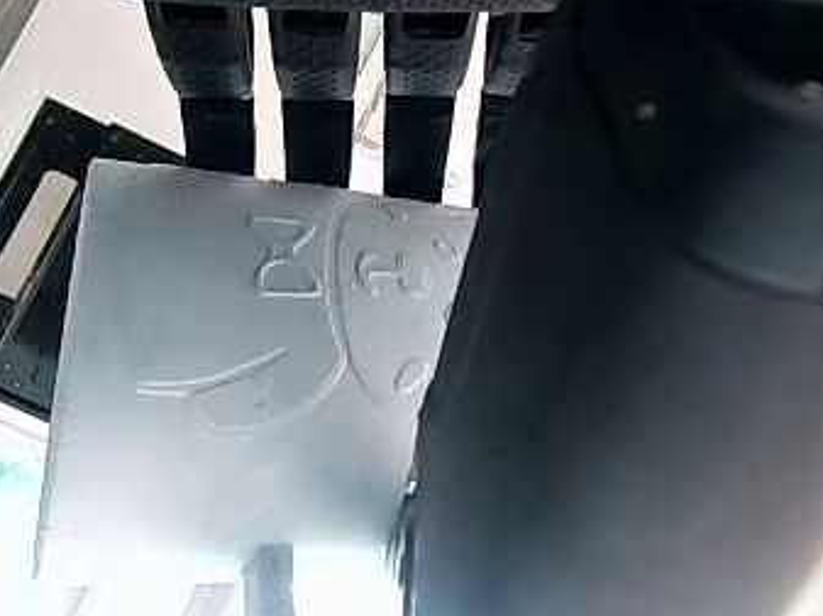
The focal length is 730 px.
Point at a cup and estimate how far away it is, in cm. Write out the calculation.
Pixel: (216, 382)
Edge pixels: (225, 567), (281, 182)
Size in pixels = √((281 − 225)² + (567 − 182)²) = 389 px
True size ≈ 5.9 cm
Distance from the camera = focal length × true size ÷ size in pixels = 730 × 5.9 ÷ 389 = 11.1 cm
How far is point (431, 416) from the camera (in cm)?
7.0
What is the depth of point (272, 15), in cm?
11.4
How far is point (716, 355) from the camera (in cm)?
4.9
